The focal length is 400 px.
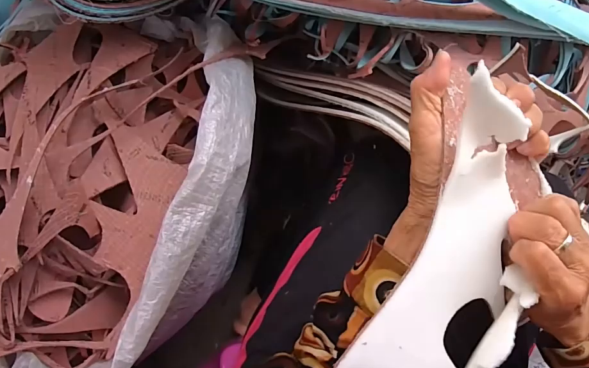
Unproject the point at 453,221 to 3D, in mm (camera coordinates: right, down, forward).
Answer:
(90, 21, 211)

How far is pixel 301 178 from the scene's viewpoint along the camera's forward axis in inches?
30.64

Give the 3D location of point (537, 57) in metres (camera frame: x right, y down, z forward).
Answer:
(0.364, -0.211, 0.513)

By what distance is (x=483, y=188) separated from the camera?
213mm

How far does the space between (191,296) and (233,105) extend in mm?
212

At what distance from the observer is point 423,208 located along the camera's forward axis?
0.769 ft

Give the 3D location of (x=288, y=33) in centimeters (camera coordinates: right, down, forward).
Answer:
(-1.9, -20.4, 52.1)

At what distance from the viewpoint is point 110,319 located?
384 mm

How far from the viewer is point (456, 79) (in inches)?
16.96

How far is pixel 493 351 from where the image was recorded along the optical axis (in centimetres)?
20.0

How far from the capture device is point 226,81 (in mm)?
386

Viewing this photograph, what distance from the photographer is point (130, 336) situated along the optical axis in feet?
1.03

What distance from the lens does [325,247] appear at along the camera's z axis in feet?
1.45

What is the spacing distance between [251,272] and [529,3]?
70.0 centimetres
